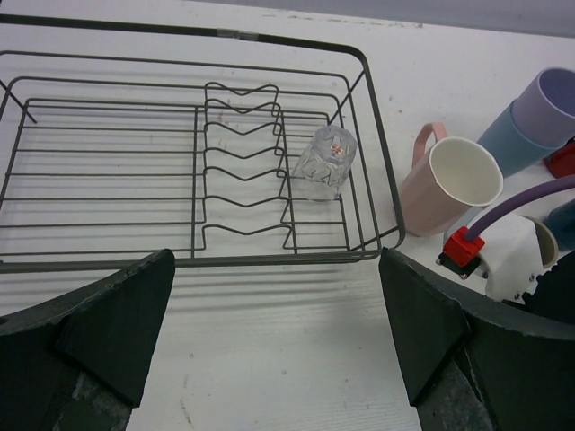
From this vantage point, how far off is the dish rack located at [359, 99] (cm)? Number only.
52.3
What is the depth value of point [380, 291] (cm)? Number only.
40.0
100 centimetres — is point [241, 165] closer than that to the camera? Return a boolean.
True
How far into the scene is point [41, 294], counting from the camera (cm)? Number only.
33.9
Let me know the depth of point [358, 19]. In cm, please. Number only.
60.5
